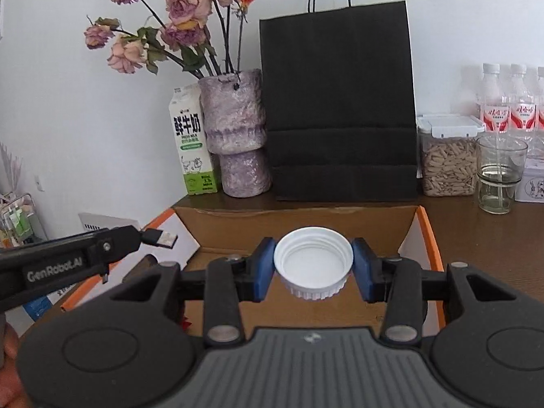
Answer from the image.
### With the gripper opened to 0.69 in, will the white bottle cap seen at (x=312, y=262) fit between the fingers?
no

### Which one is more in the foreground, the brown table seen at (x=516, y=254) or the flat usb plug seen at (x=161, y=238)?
The flat usb plug sits closer.

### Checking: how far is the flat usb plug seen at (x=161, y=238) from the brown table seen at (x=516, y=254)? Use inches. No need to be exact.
Somewhere around 15 in.

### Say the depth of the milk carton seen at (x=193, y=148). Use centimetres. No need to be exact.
Somewhere near 60 cm.

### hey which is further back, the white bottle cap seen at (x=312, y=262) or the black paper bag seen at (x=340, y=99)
The black paper bag is the more distant one.

